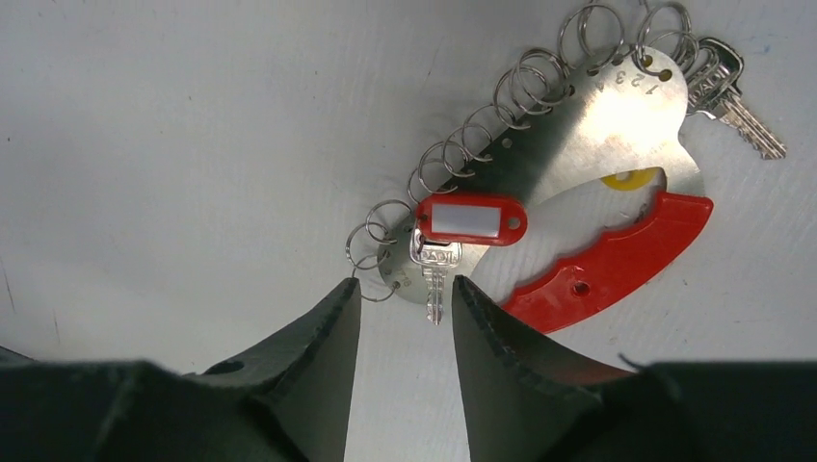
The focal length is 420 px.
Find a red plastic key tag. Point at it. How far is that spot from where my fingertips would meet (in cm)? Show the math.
Where the fingertips would meet: at (405, 284), depth ~ 14.9 cm
Red plastic key tag: at (469, 218), depth ~ 18.5 cm
Forward = object depth - fingertip depth = 18.5 - 14.9 = 3.6 cm
Right of the fingertips ~ 2.8 cm
Down from the fingertips ~ -2.5 cm
Total distance = sqrt(forward**2 + right**2 + down**2) = sqrt(3.6**2 + 2.8**2 + (-2.5)**2) = 5.2 cm
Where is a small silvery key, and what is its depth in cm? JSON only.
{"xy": [713, 81], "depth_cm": 14.9}
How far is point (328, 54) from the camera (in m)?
0.184
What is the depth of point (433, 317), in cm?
21.5
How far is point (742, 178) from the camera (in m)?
0.157
